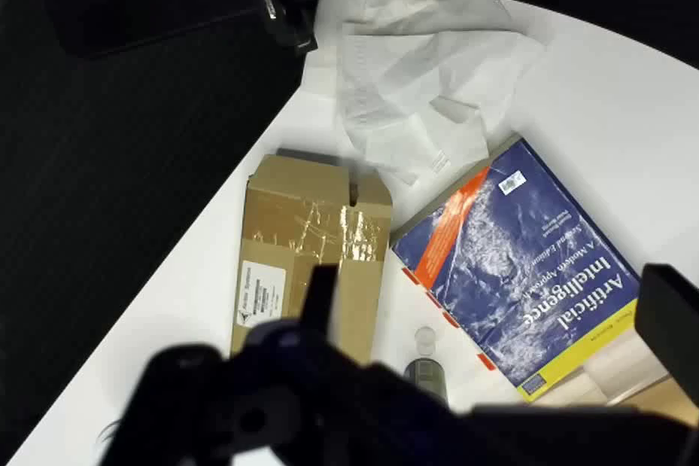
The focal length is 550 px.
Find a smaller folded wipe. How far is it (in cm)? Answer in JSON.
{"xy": [434, 135], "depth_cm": 61.2}
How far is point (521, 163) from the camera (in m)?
0.583
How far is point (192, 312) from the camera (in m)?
0.671
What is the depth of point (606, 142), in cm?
61.2
